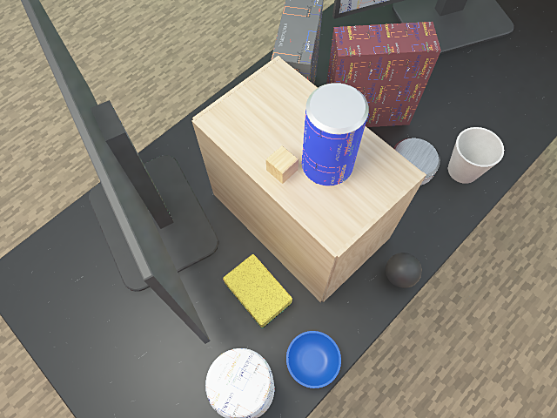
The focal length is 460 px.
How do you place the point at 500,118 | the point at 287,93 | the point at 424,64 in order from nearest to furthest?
the point at 287,93, the point at 424,64, the point at 500,118

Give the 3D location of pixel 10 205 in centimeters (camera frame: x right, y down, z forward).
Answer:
(-89.1, -1.3, 151.1)

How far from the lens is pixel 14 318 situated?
2.387 feet

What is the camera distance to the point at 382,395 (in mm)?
1255

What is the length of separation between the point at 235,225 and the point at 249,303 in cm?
15.1

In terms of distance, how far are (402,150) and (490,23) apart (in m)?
0.404

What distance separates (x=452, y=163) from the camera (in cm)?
80.1

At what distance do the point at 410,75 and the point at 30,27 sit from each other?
68.19 inches

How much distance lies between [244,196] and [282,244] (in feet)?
0.298

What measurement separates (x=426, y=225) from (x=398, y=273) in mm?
131

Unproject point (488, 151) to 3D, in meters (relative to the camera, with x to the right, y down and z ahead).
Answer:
(0.365, -0.100, 0.798)

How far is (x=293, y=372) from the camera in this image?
673 millimetres

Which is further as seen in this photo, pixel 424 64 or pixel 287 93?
pixel 424 64

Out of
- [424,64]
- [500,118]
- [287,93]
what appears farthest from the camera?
[500,118]

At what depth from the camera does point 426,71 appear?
29.38 inches

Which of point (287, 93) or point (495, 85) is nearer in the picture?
point (287, 93)

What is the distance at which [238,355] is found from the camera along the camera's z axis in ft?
1.890

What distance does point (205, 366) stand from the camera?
695 millimetres

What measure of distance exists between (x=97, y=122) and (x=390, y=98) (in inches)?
19.50

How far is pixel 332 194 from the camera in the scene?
571mm

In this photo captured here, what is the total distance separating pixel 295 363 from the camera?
688 mm

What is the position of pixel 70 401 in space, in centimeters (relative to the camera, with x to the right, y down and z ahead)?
(-30.8, 28.6, 67.4)
